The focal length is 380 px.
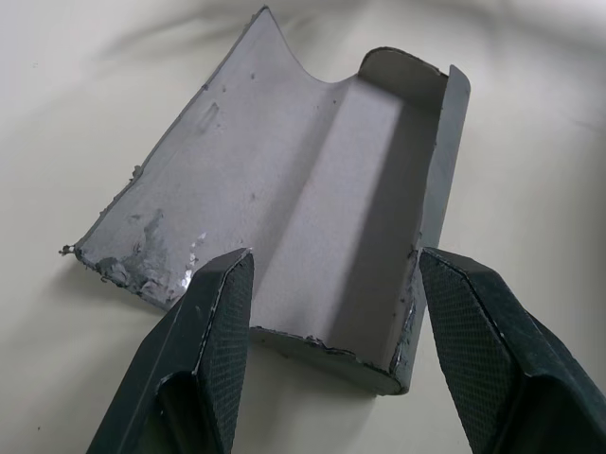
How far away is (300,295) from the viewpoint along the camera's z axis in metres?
0.152

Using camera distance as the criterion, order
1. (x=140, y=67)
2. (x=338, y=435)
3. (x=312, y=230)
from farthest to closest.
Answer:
(x=140, y=67) → (x=312, y=230) → (x=338, y=435)

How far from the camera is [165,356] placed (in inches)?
2.42

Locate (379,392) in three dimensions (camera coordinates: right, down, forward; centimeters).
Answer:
(2.6, 5.7, 12.8)

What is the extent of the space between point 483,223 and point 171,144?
0.476 feet

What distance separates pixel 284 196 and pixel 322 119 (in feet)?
0.177

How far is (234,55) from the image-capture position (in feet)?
0.592

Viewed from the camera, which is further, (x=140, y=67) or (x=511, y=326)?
(x=140, y=67)

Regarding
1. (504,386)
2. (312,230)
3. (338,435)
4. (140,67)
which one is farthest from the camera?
(140,67)

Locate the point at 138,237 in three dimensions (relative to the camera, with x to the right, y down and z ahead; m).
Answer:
(-0.061, 0.004, 0.138)

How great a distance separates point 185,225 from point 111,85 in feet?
0.372

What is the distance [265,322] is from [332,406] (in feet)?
0.128

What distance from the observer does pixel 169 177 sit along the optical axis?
0.501 feet

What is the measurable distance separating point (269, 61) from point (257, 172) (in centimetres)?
6.7

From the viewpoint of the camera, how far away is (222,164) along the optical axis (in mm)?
169

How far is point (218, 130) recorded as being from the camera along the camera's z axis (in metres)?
0.172

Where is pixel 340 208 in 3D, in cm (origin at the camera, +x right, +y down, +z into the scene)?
(1.7, -0.9, 17.5)

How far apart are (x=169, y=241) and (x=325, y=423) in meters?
0.088

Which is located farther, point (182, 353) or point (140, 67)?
point (140, 67)

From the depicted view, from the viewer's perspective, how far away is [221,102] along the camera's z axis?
0.174 m

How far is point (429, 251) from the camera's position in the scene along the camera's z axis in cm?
9.9

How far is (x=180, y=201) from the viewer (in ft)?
0.501
